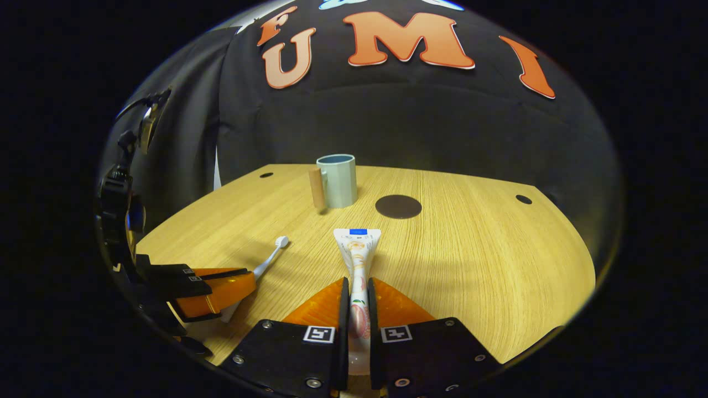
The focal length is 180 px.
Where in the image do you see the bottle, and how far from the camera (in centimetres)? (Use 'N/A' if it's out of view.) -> N/A
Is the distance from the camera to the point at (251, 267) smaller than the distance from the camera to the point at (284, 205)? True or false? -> True.
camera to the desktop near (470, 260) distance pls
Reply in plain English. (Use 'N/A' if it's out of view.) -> The estimated depth of the desktop near (470, 260) from the camera is 19.3 centimetres.
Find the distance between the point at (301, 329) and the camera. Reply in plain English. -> The depth of the point at (301, 329) is 6.3 centimetres.
